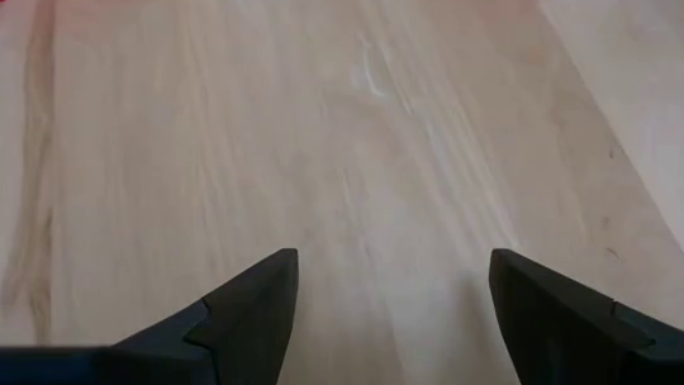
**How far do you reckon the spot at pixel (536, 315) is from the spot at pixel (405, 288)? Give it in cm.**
4.6 cm

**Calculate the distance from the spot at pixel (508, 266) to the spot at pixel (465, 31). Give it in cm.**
10.5 cm

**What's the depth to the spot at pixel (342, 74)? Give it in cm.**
15.3 cm

